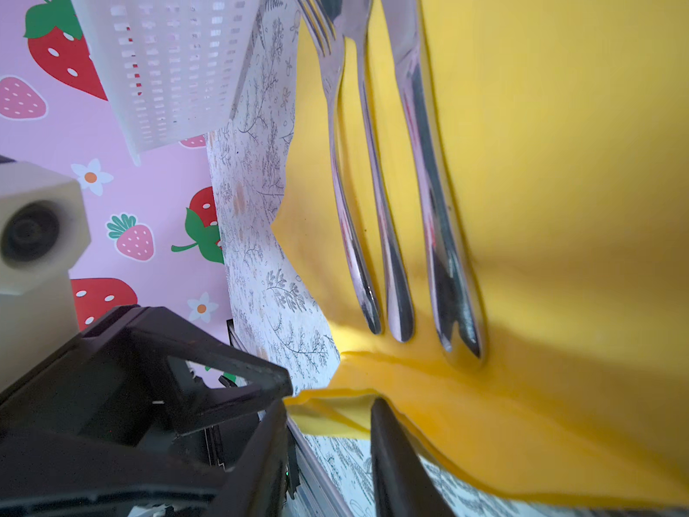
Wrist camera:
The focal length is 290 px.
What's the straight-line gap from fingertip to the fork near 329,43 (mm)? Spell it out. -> One hundred forty-nine millimetres.
